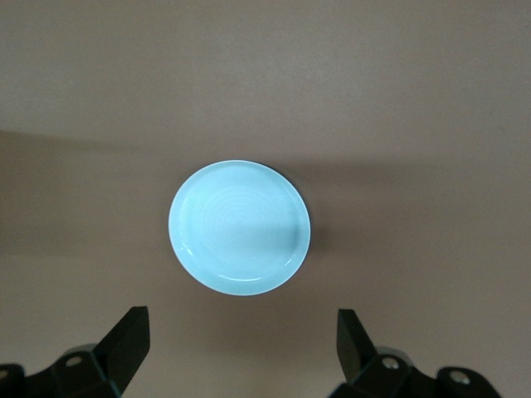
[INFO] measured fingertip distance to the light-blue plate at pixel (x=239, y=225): 27 cm.
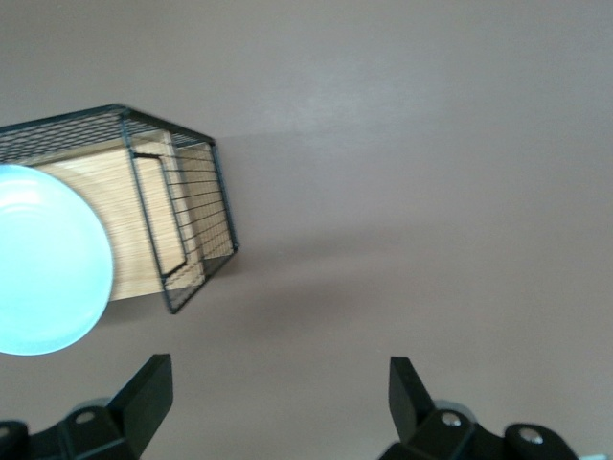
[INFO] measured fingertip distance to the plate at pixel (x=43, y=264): 33 cm.
